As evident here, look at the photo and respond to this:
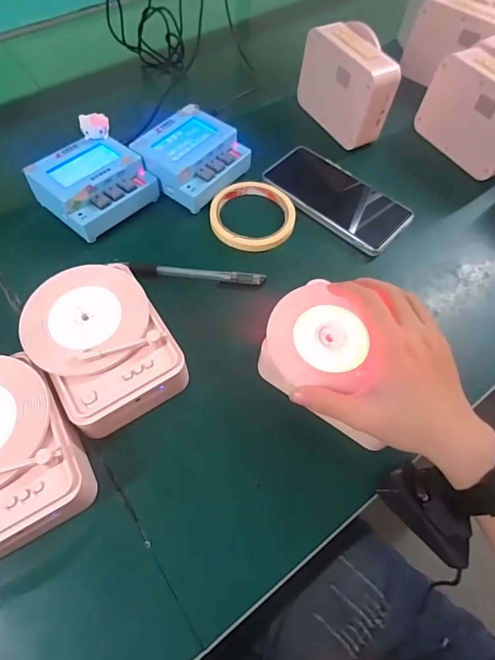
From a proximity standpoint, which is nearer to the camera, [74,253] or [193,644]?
[193,644]

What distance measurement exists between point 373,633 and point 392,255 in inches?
13.99

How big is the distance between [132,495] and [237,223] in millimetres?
306

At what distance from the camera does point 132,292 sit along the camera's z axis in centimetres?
34.7

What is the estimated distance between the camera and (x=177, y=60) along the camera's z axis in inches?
23.90

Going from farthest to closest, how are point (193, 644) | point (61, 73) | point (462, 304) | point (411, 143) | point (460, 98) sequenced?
point (61, 73) > point (411, 143) > point (460, 98) > point (462, 304) > point (193, 644)

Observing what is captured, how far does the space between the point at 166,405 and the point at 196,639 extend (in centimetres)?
16.0

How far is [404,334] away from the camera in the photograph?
11.66 inches

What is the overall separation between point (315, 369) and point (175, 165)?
265 mm

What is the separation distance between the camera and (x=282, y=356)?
1.070ft

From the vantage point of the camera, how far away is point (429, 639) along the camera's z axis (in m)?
0.38

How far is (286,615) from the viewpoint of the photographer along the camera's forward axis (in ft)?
1.31

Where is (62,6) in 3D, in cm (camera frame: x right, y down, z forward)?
(-39.2, -68.5, 81.5)

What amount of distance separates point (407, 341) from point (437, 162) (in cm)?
32.7

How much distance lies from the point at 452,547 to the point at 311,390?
0.14 m

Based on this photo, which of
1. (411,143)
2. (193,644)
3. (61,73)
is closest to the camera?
(193,644)

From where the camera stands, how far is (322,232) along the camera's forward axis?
44.6 centimetres

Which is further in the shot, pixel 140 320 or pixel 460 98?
pixel 460 98

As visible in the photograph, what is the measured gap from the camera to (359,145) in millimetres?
503

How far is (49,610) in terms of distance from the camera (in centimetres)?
28.6

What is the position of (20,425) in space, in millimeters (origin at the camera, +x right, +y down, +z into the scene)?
(-164, 68, 292)

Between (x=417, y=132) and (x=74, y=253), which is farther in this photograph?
(x=417, y=132)

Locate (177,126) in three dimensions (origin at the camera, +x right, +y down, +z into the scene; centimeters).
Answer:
(-8.1, -23.7, 46.0)
